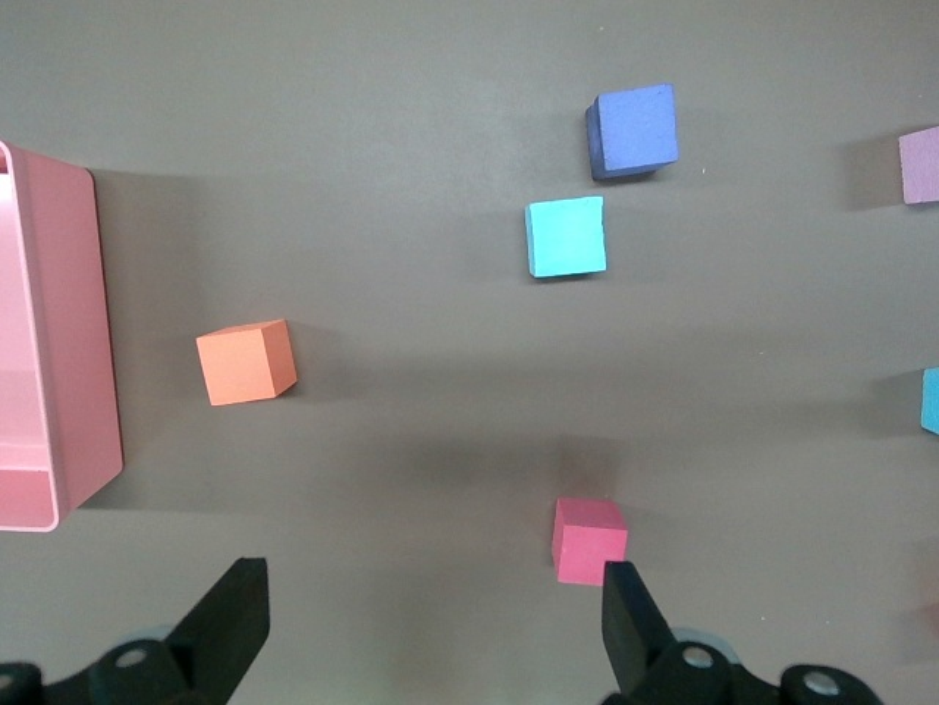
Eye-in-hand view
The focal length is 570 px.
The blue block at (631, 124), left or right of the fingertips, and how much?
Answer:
13.3 cm to the right
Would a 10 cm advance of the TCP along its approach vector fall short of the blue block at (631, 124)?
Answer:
yes
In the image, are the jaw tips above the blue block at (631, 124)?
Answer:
no
